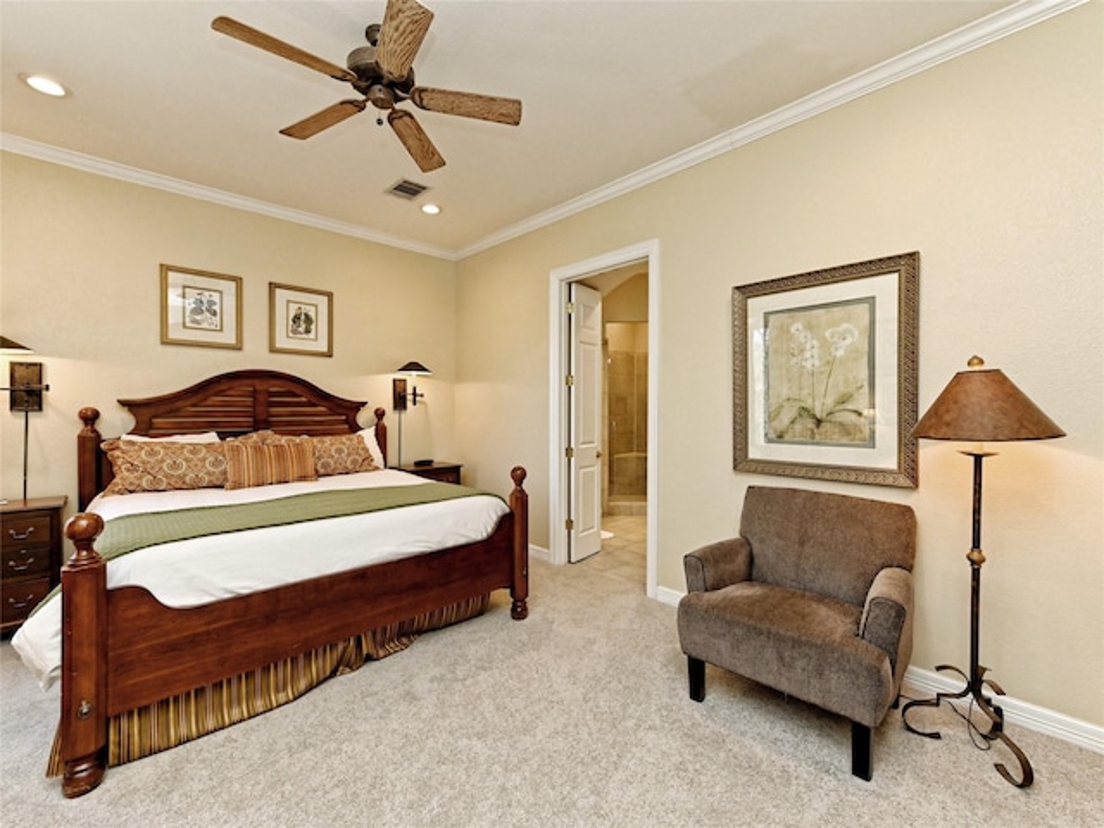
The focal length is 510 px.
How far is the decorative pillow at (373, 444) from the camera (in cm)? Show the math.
Edge pixels: (365, 428), (380, 469)
Physical size ≈ 37.1 cm
Size in the image = √((380 - 365)² + (469 - 428)²) = 44 px
Distance from the camera = focal length · physical size / size in the image = 510 · 37.1 / 44 = 430.0 cm
